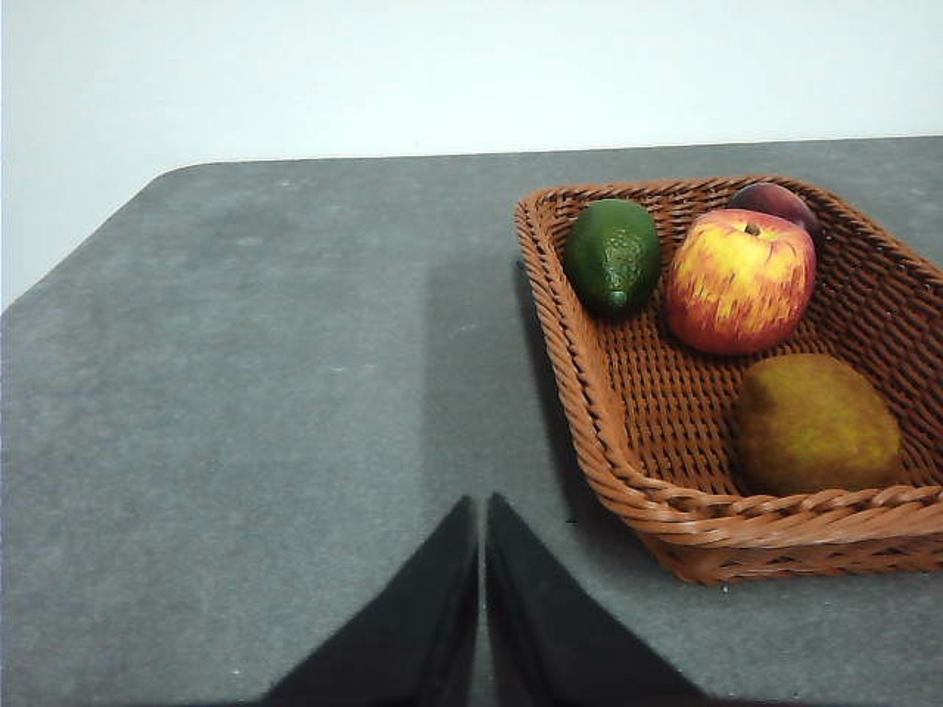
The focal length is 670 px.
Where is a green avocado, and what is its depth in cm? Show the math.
Location: (615, 252)
Edge pixels: (589, 205), (639, 305)
Span in the image = sqrt((639 - 589)^2 + (305 - 205)^2) = 112 px
Physical span ≈ 6.6 cm
Depth = focal length * physical span / span in the image = 670 * 6.6 / 112 = 39.5 cm
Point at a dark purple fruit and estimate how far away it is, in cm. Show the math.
Location: (774, 202)
Edge pixels: (738, 190), (814, 217)
Span in the image = sqrt((814 - 738)^2 + (217 - 190)^2) = 81 px
Physical span ≈ 4.3 cm
Depth = focal length * physical span / span in the image = 670 * 4.3 / 81 = 35.6 cm
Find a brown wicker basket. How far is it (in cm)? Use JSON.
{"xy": [591, 388], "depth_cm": 24.6}
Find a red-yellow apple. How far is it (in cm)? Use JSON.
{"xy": [740, 280], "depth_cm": 31.4}
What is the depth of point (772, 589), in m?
0.245
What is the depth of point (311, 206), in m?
0.580
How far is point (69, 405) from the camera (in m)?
0.343
